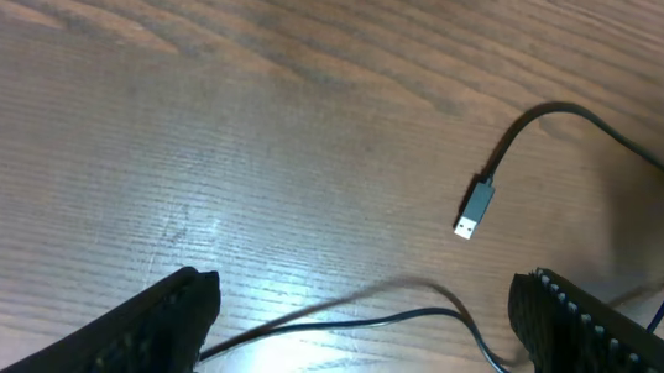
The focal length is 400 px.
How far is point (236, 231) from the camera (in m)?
0.25
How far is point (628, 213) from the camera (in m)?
0.31
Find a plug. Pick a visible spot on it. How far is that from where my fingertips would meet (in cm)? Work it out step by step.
Where the fingertips would meet: pixel (362, 293), depth ≈ 9.5 cm
Plug: pixel (469, 213), depth ≈ 27.6 cm
Ahead = object depth - fingertip depth = 27.6 - 9.5 = 18.1 cm
Right of the fingertips ≈ 7.1 cm
Down from the fingertips ≈ 0.9 cm
Total distance = √(ahead² + right² + down²) = √(18.1² + 7.1² + 0.9²) = 19.5 cm
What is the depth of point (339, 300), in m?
0.27
